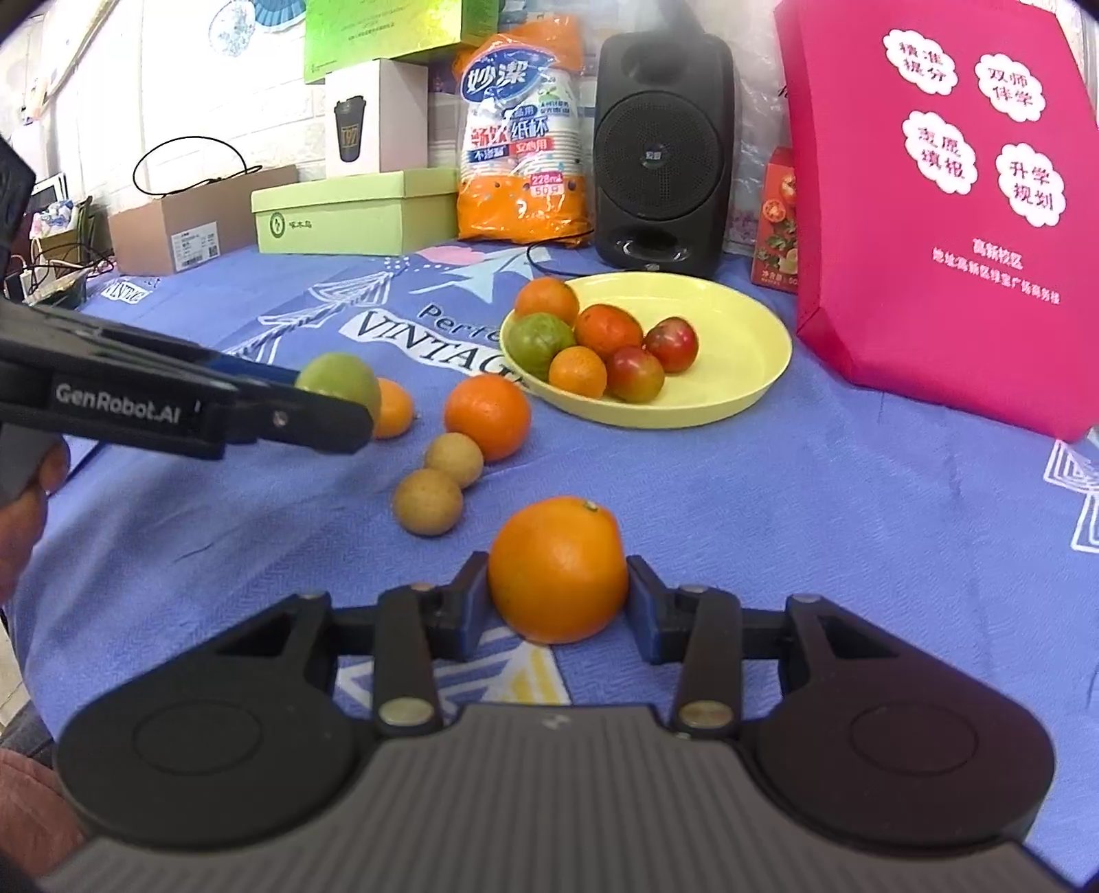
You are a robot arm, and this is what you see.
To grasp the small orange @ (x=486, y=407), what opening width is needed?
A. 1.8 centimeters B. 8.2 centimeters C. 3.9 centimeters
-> C
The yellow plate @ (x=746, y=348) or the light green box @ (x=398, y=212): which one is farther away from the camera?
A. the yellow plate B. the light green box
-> B
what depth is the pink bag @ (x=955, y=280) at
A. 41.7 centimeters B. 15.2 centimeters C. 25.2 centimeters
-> C
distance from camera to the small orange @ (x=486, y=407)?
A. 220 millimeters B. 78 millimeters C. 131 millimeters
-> A
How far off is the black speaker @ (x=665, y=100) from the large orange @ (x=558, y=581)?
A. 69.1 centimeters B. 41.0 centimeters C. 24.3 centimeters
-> B
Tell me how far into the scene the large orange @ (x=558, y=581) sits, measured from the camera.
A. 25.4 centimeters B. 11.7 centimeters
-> B
